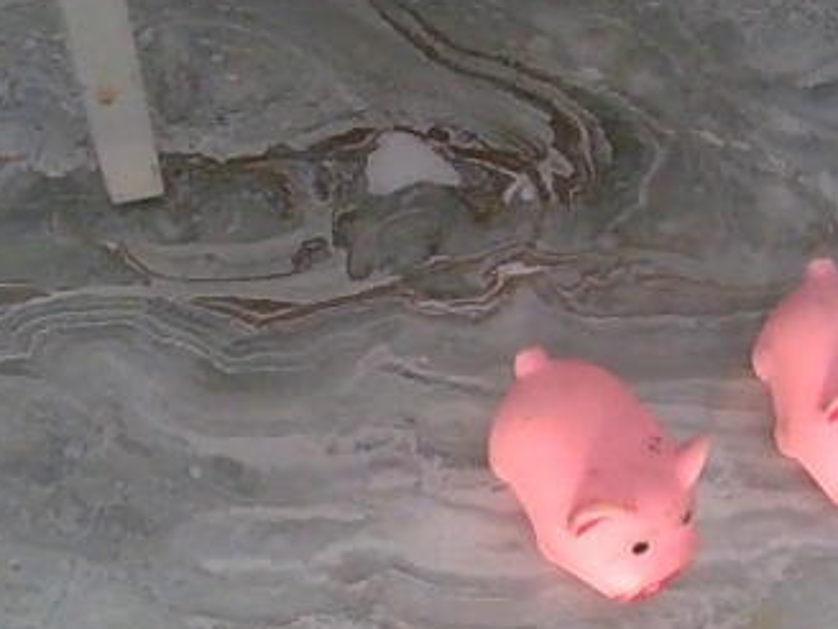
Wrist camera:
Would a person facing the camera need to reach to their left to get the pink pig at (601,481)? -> yes
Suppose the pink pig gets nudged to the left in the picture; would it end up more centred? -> yes
